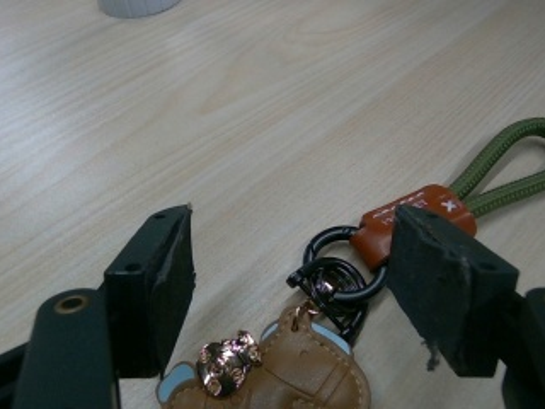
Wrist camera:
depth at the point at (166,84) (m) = 0.191
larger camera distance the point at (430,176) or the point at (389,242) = point at (430,176)
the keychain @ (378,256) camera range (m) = 0.116
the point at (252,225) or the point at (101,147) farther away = point at (101,147)
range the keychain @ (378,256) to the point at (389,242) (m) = 0.005
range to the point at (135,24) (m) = 0.232
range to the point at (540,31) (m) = 0.212
